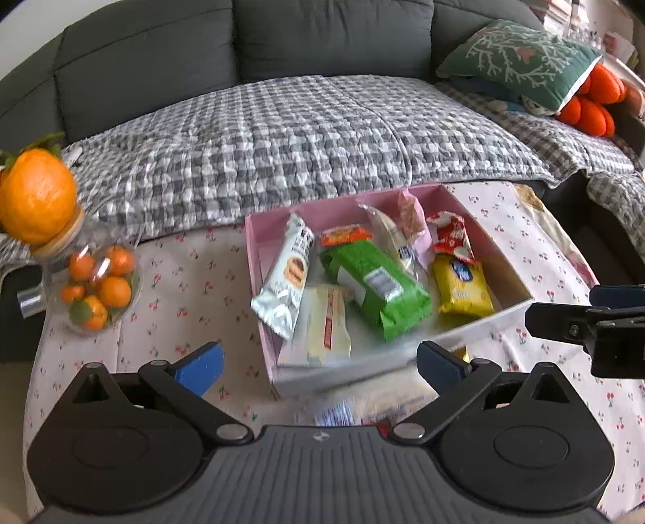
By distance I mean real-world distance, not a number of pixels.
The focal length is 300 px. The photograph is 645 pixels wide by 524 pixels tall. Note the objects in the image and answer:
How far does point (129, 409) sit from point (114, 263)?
0.982 ft

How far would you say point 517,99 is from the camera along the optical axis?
53.9 centimetres

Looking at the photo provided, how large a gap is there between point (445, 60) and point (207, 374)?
0.939m

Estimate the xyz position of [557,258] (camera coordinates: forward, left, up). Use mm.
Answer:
(324, -334, 22)

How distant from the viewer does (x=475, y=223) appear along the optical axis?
305 mm

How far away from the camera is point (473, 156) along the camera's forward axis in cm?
40.5

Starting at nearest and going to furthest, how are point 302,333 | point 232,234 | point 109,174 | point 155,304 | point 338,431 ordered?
point 338,431 → point 302,333 → point 155,304 → point 232,234 → point 109,174

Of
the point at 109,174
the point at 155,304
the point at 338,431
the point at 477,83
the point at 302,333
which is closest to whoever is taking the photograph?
the point at 338,431

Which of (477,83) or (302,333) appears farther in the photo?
(477,83)

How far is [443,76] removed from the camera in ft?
2.282

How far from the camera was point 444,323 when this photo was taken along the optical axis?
0.861ft

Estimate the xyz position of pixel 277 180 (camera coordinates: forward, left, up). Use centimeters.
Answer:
(36.4, 5.3, 11.7)

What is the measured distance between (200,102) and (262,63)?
0.200 metres

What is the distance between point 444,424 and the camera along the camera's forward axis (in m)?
0.061

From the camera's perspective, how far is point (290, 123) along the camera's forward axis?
0.419 metres

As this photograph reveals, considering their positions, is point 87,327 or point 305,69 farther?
point 305,69

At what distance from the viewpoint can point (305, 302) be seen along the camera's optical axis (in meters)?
0.271

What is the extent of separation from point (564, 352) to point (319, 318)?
26.8cm

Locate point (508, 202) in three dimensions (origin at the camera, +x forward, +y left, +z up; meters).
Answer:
(0.395, -0.296, 0.111)

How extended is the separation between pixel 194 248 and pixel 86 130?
0.679 m

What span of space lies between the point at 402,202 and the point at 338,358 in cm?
19.8

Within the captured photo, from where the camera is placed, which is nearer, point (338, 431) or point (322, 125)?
point (338, 431)

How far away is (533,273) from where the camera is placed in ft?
1.009
